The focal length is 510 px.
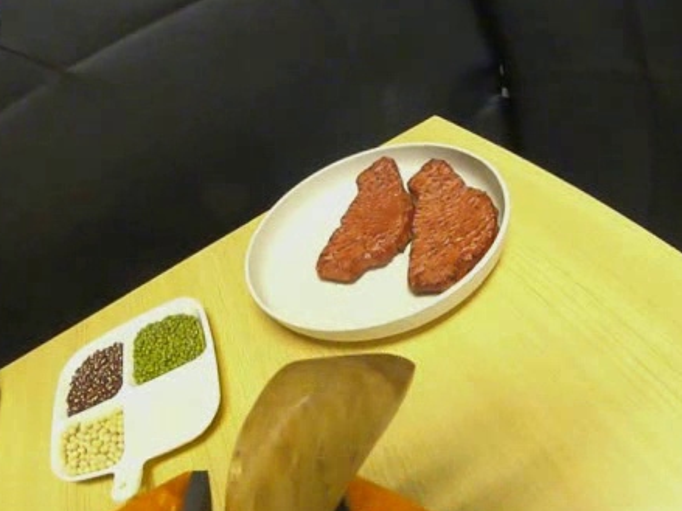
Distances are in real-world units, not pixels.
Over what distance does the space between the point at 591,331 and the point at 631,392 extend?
0.05 metres

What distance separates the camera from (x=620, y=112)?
2.046 ft

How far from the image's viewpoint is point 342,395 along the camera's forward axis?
99 millimetres

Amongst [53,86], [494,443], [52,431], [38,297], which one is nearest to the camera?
[494,443]

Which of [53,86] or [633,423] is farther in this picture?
[53,86]

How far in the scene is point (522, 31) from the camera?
2.107 ft

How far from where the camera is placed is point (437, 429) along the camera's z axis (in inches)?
9.88

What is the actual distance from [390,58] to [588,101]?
31.0 centimetres

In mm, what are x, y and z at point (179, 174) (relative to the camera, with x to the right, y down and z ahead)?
(-192, -112, 569)

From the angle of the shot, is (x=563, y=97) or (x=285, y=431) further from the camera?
(x=563, y=97)

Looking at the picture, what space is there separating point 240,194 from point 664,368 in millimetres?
522

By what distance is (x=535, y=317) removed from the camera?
0.926ft

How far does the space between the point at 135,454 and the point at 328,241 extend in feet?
0.76

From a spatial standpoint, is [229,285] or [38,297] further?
[38,297]

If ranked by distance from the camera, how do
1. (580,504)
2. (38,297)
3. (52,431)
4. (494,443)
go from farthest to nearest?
1. (38,297)
2. (52,431)
3. (494,443)
4. (580,504)

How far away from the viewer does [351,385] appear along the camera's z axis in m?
0.10

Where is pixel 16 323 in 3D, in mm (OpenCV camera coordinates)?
(-422, 104, 547)

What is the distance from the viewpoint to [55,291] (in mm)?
556

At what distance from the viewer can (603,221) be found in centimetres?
31.5

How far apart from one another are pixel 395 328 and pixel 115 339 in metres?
0.26

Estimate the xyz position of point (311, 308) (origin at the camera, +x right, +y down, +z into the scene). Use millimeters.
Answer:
(-20, 42, 346)

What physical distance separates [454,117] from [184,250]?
451 mm

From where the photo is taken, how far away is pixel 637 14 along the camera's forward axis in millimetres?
490
